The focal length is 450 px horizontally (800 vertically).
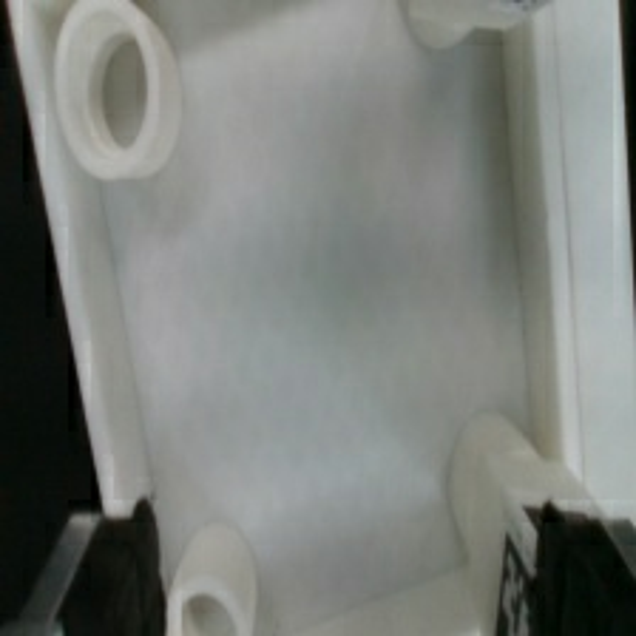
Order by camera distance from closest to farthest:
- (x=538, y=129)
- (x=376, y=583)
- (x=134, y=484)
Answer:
(x=538, y=129) < (x=134, y=484) < (x=376, y=583)

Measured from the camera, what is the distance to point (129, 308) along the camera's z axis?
17.7 cm

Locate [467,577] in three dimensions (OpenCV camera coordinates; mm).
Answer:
(60, 62, 188)

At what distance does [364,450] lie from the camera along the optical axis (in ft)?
0.612

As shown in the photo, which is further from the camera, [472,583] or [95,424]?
[472,583]

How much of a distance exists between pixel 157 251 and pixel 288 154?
0.181ft

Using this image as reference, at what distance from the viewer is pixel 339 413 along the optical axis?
0.184m

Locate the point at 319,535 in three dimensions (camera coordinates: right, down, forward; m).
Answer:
(-0.001, 0.053, 0.190)

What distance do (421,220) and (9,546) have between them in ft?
0.612

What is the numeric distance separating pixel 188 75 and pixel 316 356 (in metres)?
0.078

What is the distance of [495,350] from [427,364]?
0.028 meters

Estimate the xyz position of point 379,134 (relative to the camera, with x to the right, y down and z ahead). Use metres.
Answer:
(0.022, -0.039, 0.172)

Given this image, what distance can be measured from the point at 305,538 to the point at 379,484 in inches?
1.33

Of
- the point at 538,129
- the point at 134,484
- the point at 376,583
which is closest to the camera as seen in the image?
the point at 538,129

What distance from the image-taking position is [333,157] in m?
0.173

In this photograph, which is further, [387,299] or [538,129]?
[387,299]

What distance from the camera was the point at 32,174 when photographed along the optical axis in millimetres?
171

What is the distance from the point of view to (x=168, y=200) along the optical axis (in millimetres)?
173

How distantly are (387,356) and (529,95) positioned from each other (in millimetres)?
74

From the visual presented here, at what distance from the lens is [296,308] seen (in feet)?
0.587

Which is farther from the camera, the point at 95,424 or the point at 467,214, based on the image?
the point at 467,214

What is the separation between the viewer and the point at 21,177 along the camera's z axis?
0.171 metres

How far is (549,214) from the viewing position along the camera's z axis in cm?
15.1
